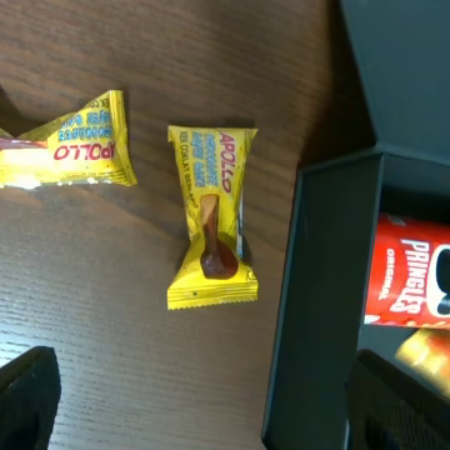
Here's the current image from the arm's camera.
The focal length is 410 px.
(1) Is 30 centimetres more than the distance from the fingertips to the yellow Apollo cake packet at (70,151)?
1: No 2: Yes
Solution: 2
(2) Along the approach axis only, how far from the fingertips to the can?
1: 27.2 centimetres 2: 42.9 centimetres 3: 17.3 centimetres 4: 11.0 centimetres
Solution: 4
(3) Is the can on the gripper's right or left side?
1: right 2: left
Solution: 1
